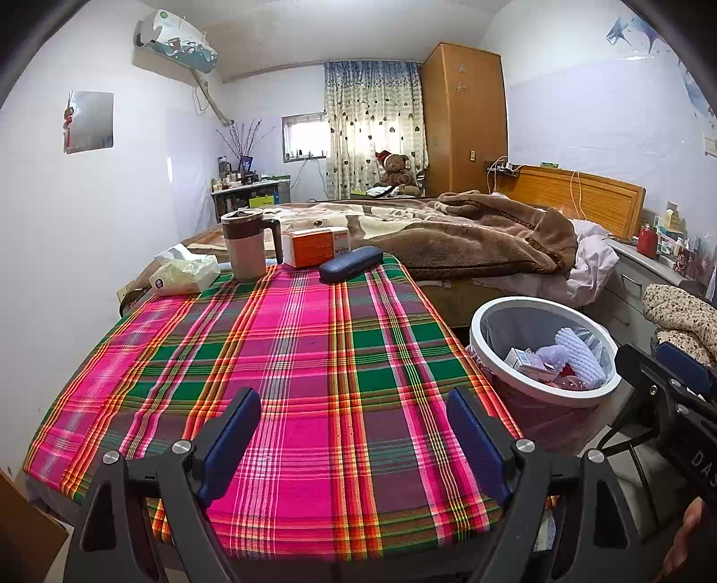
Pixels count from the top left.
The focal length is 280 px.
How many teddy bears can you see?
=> Just one
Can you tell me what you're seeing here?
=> I see a bedroom with a table covered in a bright plaid cloth, an unmade bed behind it, a tall wooden wardrobe and a trash bin to the right.
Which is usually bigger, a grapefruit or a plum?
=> A grapefruit is usually bigger than a plum.
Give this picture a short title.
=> Bedroom with a plaid-covered table
Quick one: depth of the tissue pack @ (183, 273) (cm)? Reply in plain English.
=> Estimated at 45.7 cm.
Out of the orange box @ (313, 247) and the brown blanket @ (448, 233), which one is the farther away? Reply in plain English.
=> The brown blanket is the farther one.
Please report the distance between the lens and the spot at (229, 433). I need it in cm. Reply in plain English.
=> It's about 7.8 cm away.
